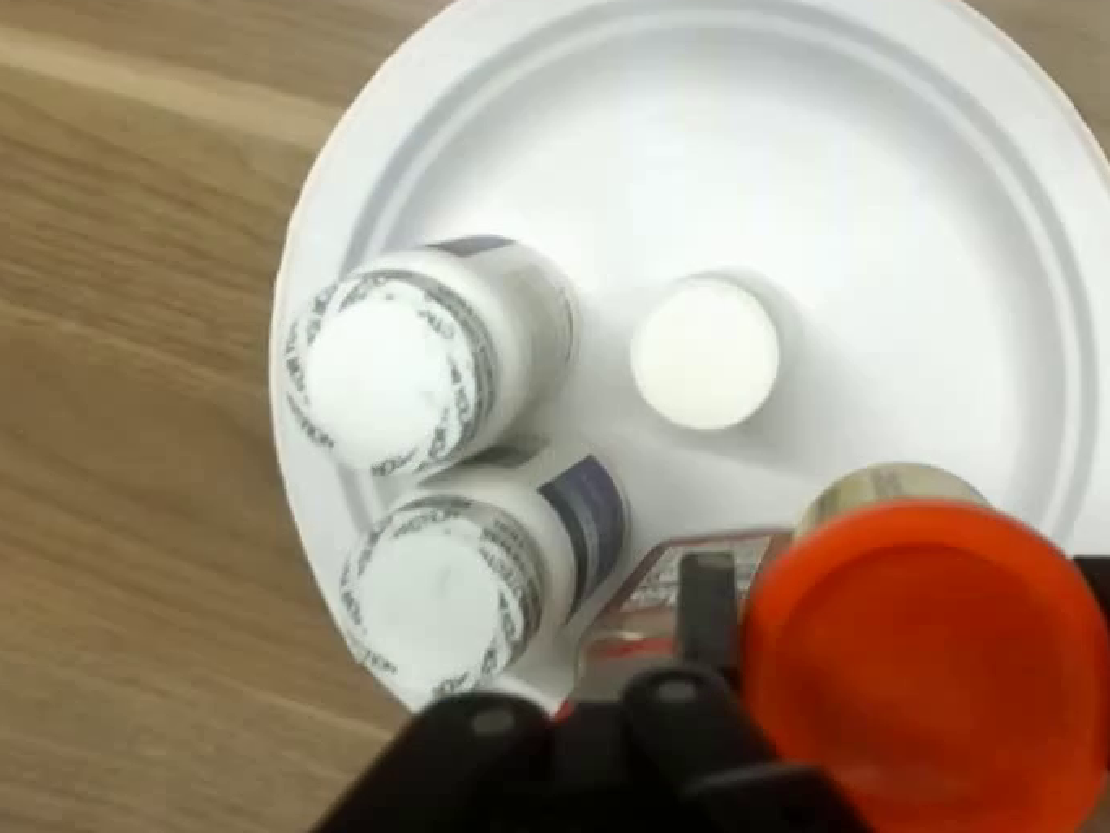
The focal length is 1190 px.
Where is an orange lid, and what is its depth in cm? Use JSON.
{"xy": [925, 637], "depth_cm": 15.3}
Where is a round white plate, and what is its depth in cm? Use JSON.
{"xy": [703, 96], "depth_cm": 29.0}
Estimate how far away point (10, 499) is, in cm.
34.8
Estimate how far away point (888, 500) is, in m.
0.16
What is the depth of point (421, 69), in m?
0.28
